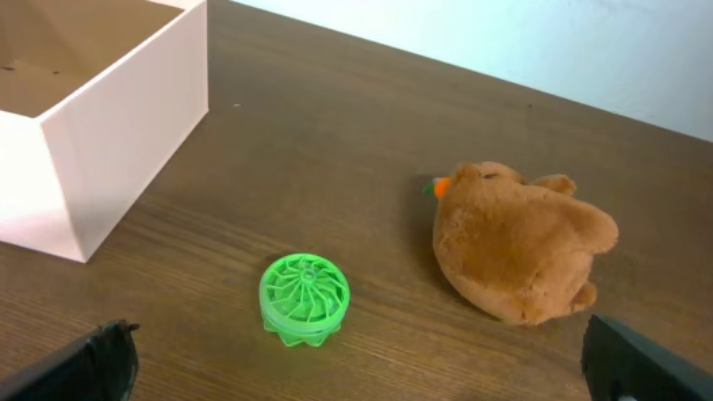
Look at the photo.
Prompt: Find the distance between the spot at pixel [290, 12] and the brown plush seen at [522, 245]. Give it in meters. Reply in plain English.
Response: Estimated: 0.493 metres.

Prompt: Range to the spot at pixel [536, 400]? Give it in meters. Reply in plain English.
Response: About 0.263 metres from the camera.

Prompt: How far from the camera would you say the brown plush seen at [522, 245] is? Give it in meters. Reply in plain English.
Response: Depth: 0.253 metres.

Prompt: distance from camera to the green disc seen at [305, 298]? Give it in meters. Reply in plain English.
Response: Around 0.249 metres.

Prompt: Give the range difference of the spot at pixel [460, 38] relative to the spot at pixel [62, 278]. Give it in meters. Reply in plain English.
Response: That's about 0.328 metres.

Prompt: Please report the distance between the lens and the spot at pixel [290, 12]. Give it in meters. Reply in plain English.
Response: That's 0.605 metres.

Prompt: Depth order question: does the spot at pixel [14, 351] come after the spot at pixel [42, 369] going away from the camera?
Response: Yes

